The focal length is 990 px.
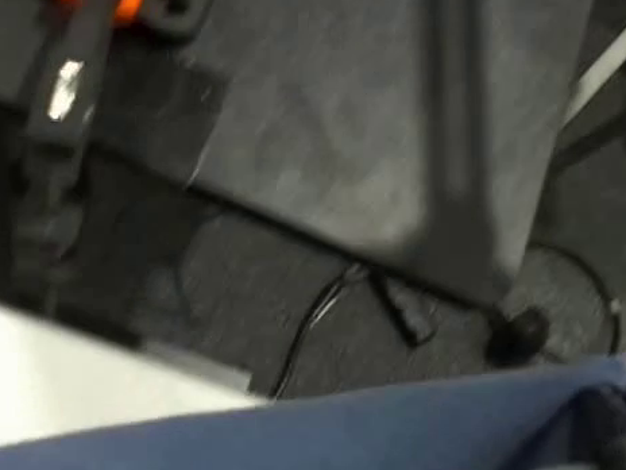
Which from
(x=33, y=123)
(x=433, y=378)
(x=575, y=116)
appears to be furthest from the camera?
(x=575, y=116)

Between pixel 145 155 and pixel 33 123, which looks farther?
pixel 145 155

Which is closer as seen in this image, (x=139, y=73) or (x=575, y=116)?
(x=139, y=73)

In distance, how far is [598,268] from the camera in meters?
1.22

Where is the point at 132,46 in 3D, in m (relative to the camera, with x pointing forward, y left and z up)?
(0.389, 0.066, 0.070)

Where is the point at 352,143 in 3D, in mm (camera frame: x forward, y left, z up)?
(402, -17, 36)

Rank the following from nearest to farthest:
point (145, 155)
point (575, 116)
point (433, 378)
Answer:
point (145, 155) → point (433, 378) → point (575, 116)

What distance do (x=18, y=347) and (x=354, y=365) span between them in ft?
2.57

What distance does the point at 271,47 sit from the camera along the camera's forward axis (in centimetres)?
40.8

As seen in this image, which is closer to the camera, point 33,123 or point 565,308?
point 33,123

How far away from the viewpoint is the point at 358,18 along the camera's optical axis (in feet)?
1.39

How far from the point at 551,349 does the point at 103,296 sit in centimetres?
51.9

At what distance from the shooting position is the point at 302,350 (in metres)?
1.14

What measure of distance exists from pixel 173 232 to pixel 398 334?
0.29 m

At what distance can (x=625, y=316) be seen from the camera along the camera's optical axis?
1.20 meters

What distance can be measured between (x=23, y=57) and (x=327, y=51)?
115mm

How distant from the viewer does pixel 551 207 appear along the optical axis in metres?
1.24

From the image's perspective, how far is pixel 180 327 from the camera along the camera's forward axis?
1.12 metres

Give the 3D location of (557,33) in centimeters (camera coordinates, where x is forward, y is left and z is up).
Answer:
(44.7, -11.1, 9.1)

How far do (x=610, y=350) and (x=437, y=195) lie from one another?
2.773 ft

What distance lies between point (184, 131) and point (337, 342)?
0.79m

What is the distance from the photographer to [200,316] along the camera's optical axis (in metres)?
1.13

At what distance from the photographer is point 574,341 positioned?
1174 millimetres
